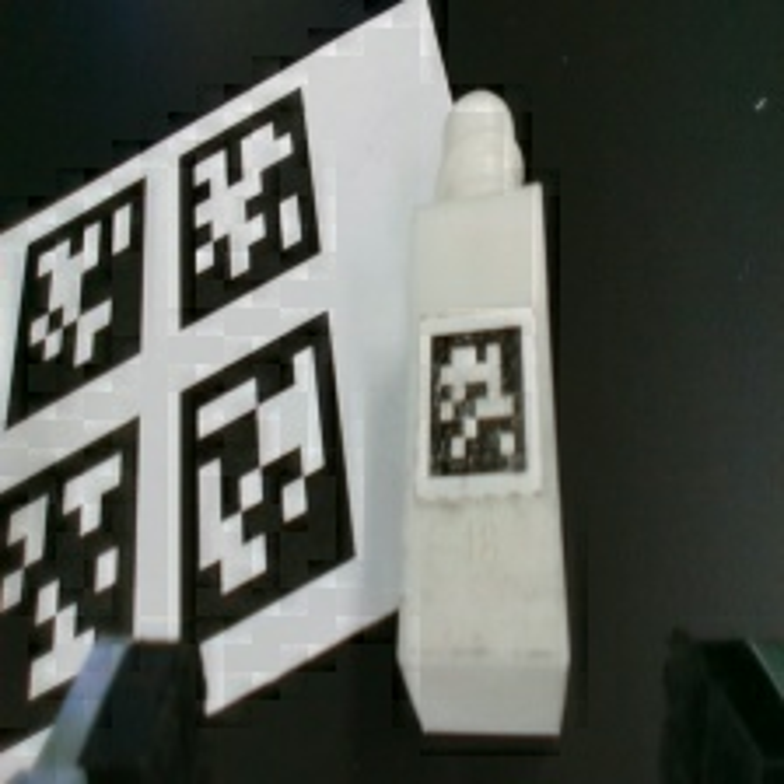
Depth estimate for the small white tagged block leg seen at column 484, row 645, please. 9.7 cm
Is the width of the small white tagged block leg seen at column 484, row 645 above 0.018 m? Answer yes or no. yes
